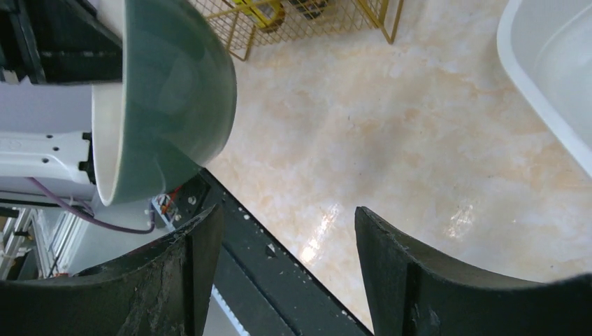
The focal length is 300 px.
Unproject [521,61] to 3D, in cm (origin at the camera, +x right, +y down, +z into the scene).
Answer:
(15.4, -7.3, 20.4)

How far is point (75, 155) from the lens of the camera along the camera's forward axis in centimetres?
41.6

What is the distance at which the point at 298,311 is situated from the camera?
13.71 inches

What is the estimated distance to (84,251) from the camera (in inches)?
28.67

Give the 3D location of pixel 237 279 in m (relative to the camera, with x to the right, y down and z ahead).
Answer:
(-0.079, 0.152, 0.409)

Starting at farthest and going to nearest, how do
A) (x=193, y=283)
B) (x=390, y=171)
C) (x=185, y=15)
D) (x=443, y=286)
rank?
(x=390, y=171)
(x=185, y=15)
(x=193, y=283)
(x=443, y=286)

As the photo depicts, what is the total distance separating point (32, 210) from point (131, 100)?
1.25 m

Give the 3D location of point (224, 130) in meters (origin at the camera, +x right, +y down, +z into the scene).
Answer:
(-0.049, -0.025, 0.207)

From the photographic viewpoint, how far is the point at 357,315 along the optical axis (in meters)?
0.31

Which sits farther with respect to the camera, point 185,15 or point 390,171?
point 390,171

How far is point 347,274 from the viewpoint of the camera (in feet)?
1.06

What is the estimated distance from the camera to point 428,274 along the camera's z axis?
69 mm

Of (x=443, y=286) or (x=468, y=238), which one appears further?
(x=468, y=238)

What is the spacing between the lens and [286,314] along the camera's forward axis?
14.03 inches

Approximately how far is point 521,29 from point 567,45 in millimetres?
67

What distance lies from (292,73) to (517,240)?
0.33 m

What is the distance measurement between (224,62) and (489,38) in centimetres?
25.3

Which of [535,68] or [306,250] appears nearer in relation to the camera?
[535,68]

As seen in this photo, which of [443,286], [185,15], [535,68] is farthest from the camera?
[535,68]

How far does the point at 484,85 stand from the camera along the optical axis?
0.916 ft

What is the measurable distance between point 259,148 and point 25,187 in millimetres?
602

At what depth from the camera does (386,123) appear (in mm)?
331

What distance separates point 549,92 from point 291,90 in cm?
28.5
